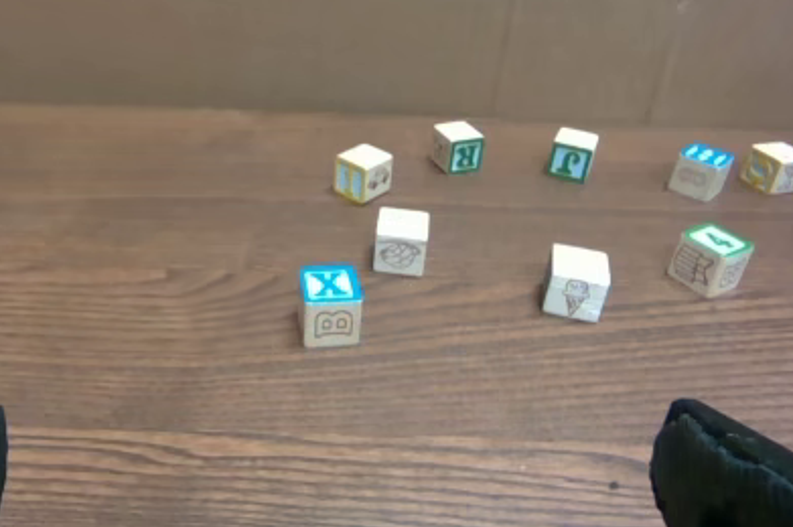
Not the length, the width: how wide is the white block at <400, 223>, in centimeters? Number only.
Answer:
3.1
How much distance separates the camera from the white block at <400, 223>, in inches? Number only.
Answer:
15.7
